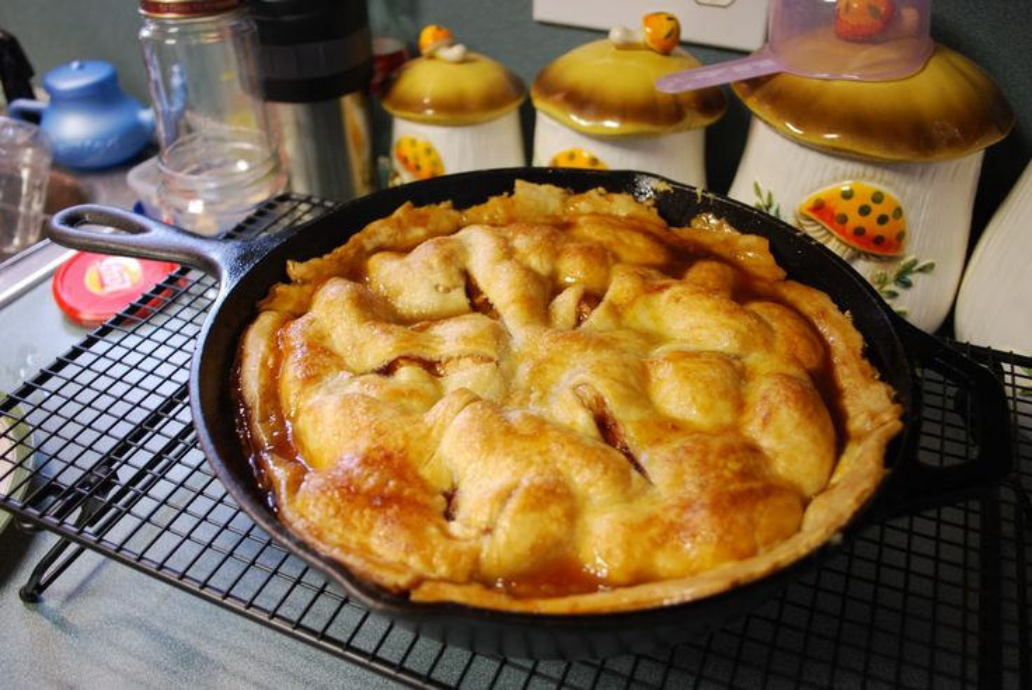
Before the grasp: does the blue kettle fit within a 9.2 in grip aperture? yes
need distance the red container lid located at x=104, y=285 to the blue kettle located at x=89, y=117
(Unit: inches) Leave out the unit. 9.5
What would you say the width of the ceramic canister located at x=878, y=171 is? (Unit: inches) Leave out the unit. 6.1
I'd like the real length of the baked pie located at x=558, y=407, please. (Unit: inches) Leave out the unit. 12.5
